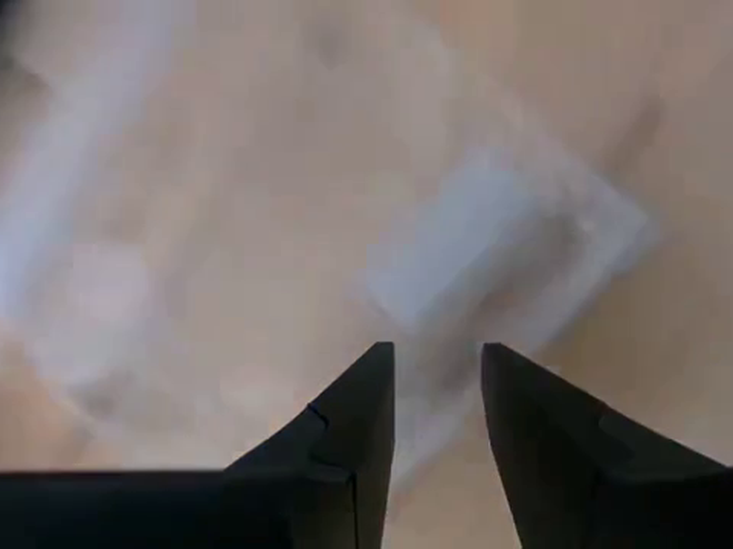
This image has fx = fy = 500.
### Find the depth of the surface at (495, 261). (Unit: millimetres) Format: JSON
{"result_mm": 124}

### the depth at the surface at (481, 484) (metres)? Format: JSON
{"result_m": 0.127}

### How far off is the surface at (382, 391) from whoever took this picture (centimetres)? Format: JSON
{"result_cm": 7.9}

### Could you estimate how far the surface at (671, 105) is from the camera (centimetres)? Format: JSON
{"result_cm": 10.9}

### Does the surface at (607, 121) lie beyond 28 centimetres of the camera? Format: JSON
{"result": false}

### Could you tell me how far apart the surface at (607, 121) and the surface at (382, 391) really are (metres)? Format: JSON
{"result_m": 0.085}

